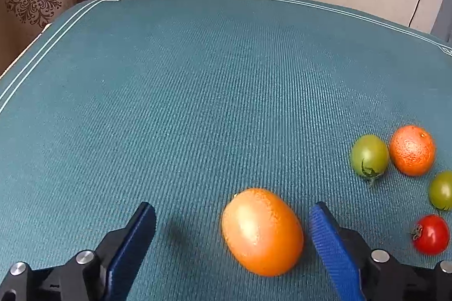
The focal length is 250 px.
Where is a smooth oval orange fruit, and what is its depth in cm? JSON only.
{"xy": [262, 232], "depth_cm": 10.4}
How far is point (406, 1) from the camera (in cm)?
108.2
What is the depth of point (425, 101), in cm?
23.1
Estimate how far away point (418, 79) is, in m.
0.259
